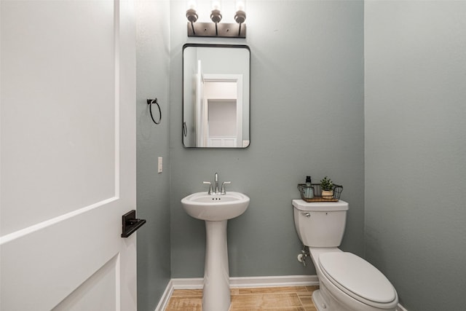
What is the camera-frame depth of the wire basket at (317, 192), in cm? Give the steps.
Edge pixels: (297, 189), (343, 189)
Actual size parallel to the image plane ≈ 37.2 cm
Apparent size = 343 - 297 = 46 px
Focal length ≈ 190 px
Depth = focal length · actual size / apparent size = 190 · 37.2 / 46 = 153.7 cm
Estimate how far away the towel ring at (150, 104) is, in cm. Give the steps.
Edge pixels: (152, 98), (158, 124)
Actual size parallel to the image plane ≈ 15.9 cm
Apparent size = √((158 - 152)² + (124 - 98)²) = 27 px
Depth = focal length · actual size / apparent size = 190 · 15.9 / 27 = 111.9 cm
